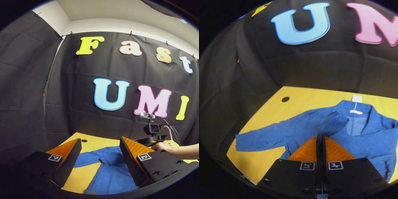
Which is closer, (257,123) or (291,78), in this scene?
(257,123)

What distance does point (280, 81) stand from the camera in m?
0.678

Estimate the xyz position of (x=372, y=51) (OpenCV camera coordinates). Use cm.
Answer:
(29.9, -24.9, 22.8)

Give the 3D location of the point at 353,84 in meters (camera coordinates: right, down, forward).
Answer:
(0.295, -0.095, 0.413)

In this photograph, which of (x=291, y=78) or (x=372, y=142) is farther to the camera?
(x=291, y=78)

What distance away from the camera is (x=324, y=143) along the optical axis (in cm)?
10.5

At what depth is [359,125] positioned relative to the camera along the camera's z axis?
10.36 inches

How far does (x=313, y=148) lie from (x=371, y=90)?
485 mm

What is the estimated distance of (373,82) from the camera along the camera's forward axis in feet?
1.083

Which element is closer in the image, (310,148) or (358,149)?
(310,148)

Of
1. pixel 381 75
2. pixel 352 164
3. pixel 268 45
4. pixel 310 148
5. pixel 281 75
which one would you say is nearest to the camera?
pixel 352 164

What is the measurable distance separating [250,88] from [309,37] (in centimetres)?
60.0

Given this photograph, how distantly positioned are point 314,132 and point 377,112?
28.8 centimetres

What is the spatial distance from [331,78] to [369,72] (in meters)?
0.217

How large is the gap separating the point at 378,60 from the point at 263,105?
73.2cm

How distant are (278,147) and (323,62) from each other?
48.9 centimetres

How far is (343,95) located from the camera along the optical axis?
1.477 ft

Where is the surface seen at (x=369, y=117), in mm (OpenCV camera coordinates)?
(281, 83, 268)

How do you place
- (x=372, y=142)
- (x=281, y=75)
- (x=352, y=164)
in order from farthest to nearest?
1. (x=281, y=75)
2. (x=372, y=142)
3. (x=352, y=164)

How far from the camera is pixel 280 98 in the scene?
59.9cm

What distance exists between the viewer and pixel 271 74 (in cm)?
66.0

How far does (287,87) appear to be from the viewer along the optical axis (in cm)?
71.5

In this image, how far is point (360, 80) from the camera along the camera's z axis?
0.370m
